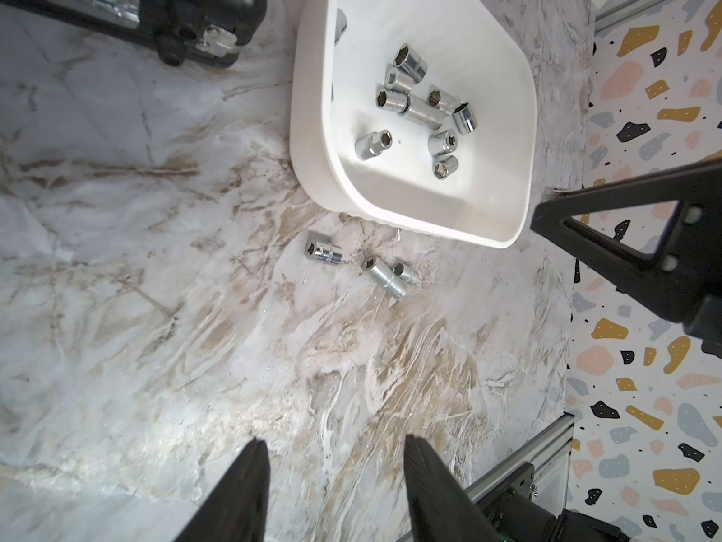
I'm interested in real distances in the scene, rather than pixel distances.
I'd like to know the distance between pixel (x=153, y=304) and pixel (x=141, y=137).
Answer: From pixel (x=153, y=304) to pixel (x=141, y=137) it is 86 millimeters.
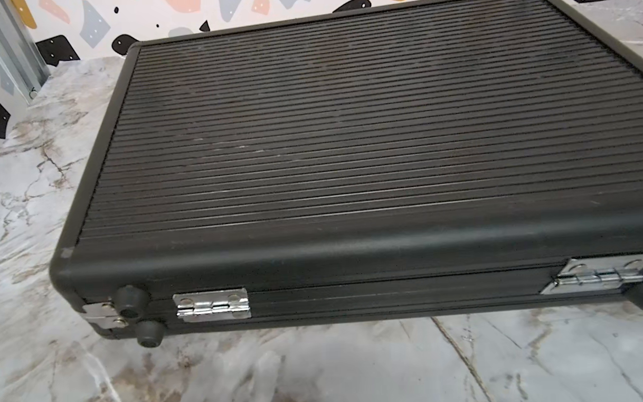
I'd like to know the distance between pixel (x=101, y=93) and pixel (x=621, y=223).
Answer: From pixel (x=101, y=93) to pixel (x=621, y=223) it is 395 millimeters.
